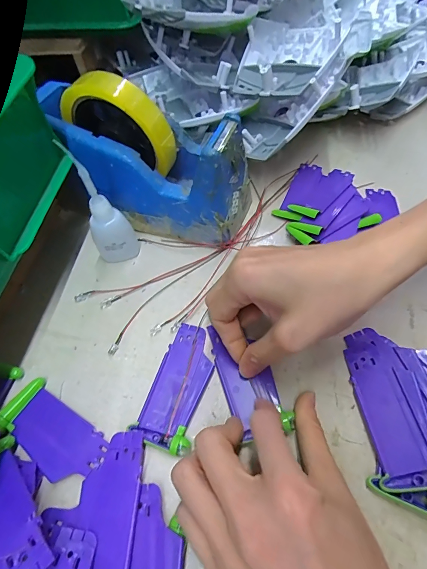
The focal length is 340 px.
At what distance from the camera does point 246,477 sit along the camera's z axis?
167 mm

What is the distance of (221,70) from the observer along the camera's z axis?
1.060 feet

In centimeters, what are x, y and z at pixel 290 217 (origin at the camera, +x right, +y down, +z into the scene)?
(7.3, -6.4, 31.9)

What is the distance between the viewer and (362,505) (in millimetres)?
202

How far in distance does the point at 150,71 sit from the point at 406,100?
0.297m

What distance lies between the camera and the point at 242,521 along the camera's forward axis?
151 millimetres

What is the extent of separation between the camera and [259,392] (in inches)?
9.34

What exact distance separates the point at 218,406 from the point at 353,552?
0.363 feet

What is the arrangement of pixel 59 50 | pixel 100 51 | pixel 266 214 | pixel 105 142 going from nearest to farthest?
pixel 105 142 < pixel 266 214 < pixel 59 50 < pixel 100 51

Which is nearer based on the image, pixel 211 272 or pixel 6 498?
pixel 6 498

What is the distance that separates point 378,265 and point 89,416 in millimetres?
215

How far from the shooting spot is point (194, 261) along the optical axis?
30.6 cm

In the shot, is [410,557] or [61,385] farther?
[61,385]

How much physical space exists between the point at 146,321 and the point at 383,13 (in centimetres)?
41.4

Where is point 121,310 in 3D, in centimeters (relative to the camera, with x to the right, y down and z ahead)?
(-7.8, 2.2, 28.6)

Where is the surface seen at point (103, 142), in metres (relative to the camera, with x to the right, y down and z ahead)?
(-0.089, -0.115, 0.272)

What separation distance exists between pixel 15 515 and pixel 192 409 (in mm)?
113

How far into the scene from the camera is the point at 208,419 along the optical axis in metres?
0.234

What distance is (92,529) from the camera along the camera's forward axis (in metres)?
0.193

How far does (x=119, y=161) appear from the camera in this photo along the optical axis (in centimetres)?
27.1

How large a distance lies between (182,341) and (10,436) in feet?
0.431

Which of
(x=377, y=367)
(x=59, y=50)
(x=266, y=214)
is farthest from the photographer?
(x=59, y=50)

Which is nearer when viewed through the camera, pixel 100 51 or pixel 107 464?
pixel 107 464
